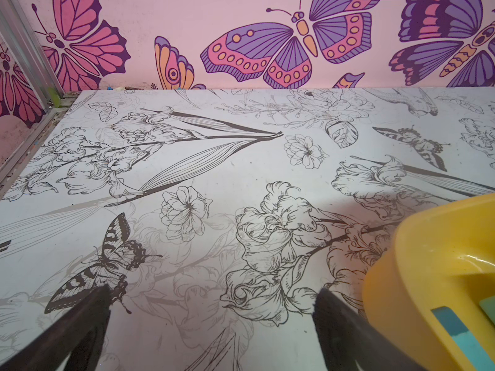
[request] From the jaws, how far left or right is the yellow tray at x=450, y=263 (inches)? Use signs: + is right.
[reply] 8.0
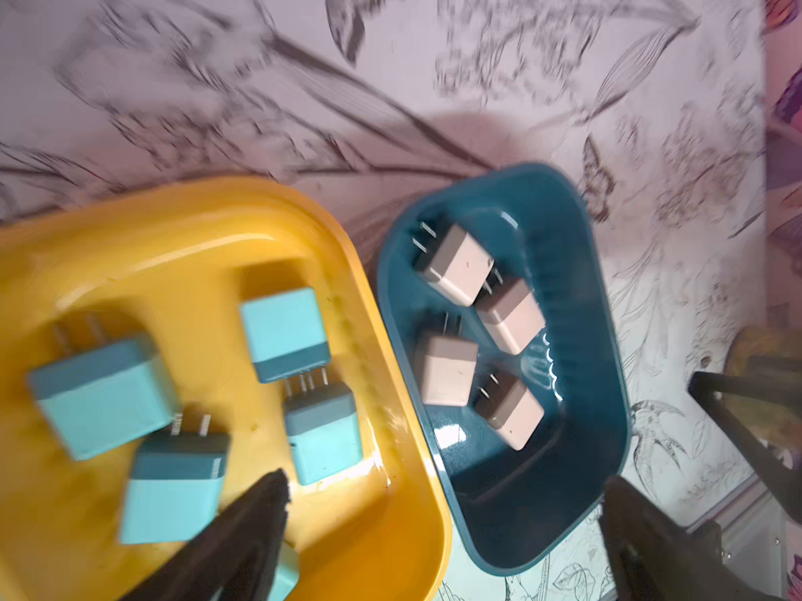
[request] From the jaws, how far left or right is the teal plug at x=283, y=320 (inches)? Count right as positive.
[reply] -3.6
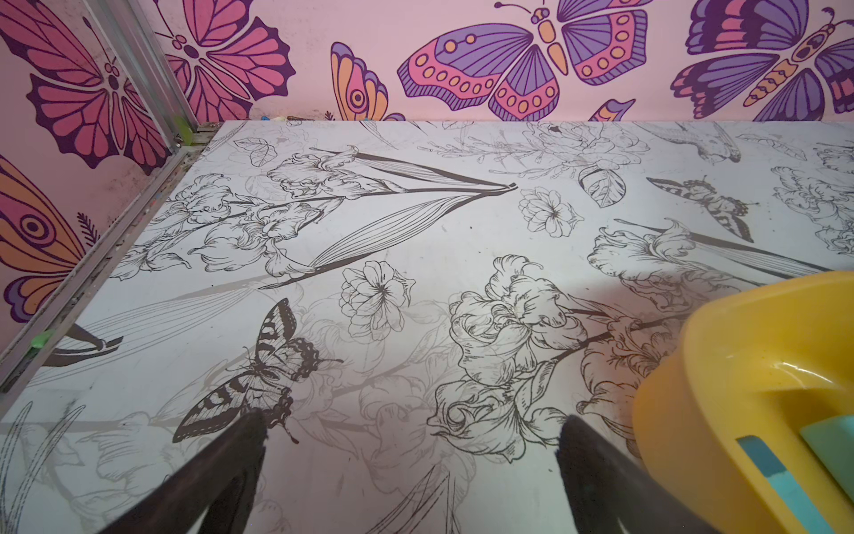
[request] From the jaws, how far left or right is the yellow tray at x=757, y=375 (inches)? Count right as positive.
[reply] 8.1
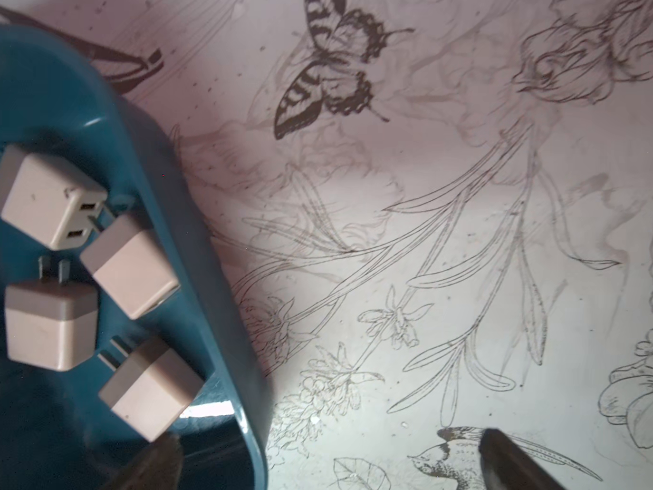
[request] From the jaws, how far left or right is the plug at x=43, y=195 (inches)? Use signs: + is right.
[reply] -6.3
